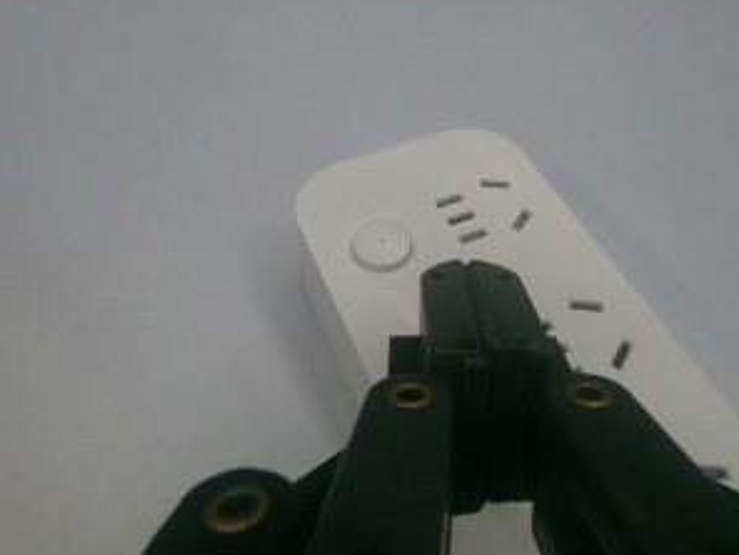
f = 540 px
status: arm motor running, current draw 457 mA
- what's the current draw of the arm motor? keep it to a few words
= 457 mA
- what depth is the point at column 225, row 411 at
In centimeters, please.
= 14.4
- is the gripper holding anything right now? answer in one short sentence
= no, its jaws look closed with nothing between them.
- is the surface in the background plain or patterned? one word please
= plain
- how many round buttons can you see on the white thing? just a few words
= just one
